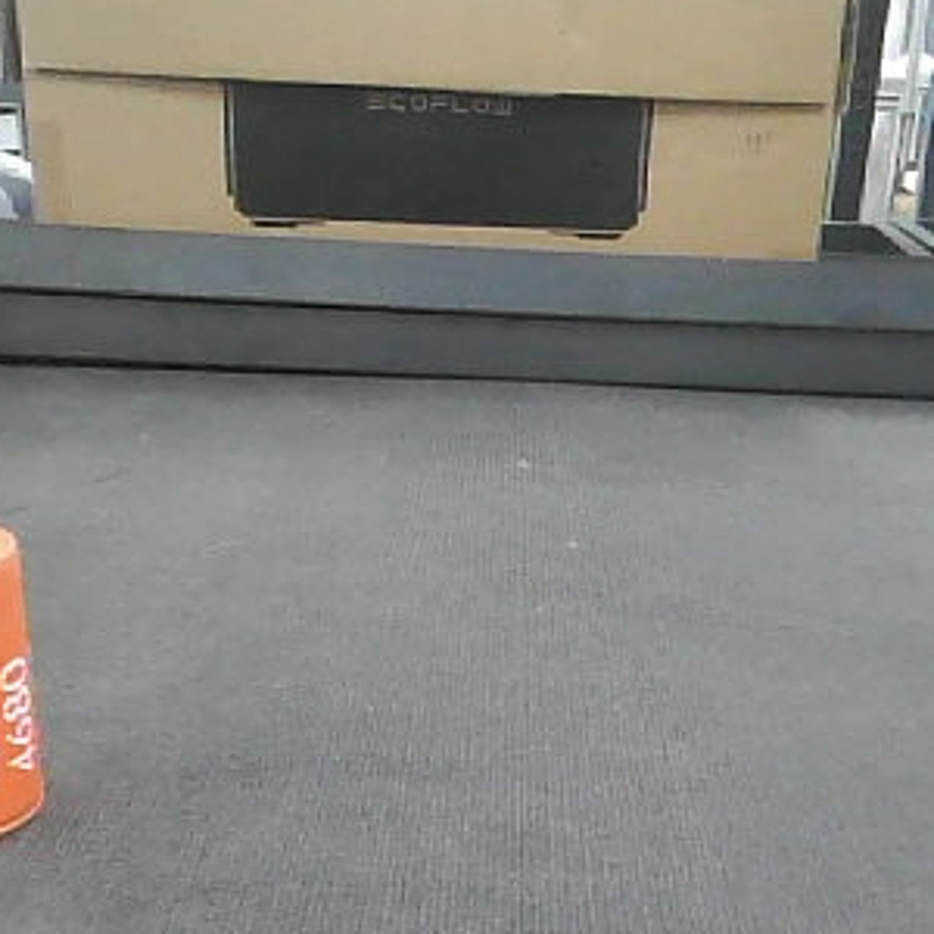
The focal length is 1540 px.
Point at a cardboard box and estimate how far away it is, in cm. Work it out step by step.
Position in the image: (449, 101)
Endpoints: (29, 108), (832, 108)
Span in pixels = 832 - 29 = 803 px
Physical span ≈ 47.1 cm
Depth = focal length × physical span / span in pixels = 1540 × 47.1 / 803 = 90.3 cm
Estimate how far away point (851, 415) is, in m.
0.892
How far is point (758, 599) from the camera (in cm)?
62.1
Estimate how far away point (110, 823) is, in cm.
43.8
